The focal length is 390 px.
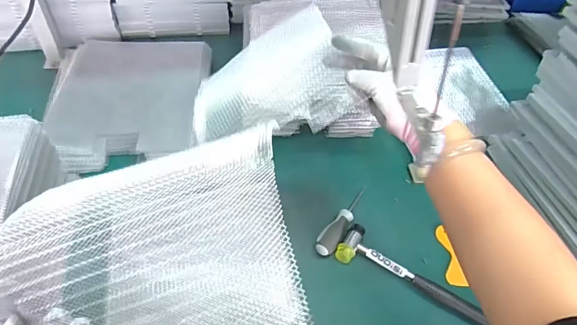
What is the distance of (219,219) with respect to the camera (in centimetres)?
50.2

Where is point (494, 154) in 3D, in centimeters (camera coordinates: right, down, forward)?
(35.6, -1.4, 67.2)

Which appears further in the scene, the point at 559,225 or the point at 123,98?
the point at 123,98

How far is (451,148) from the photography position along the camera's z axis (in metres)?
0.402

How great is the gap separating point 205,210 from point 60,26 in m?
0.613

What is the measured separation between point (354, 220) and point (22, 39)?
768 millimetres

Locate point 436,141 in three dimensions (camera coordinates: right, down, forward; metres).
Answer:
(0.102, -0.014, 0.266)

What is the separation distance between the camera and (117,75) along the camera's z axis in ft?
2.455

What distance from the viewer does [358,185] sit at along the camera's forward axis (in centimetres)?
67.8

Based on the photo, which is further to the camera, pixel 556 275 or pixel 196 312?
pixel 196 312

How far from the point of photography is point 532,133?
23.93 inches

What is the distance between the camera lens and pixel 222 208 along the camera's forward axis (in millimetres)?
506

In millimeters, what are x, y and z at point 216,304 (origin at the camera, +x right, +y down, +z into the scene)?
(-92, 180, 496)

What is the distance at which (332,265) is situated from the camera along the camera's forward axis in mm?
580

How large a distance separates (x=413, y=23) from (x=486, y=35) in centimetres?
93.8

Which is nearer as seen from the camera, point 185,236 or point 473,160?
point 473,160

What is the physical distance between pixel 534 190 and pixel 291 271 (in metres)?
0.388

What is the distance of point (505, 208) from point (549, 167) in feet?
0.849

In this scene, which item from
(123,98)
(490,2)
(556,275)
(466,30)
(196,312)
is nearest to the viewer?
(556,275)

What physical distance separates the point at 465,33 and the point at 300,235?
0.837 meters

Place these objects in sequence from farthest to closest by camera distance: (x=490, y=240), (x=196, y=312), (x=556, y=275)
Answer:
(x=196, y=312), (x=490, y=240), (x=556, y=275)

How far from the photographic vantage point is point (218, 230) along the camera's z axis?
1.649 ft

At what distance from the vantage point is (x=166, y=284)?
480mm
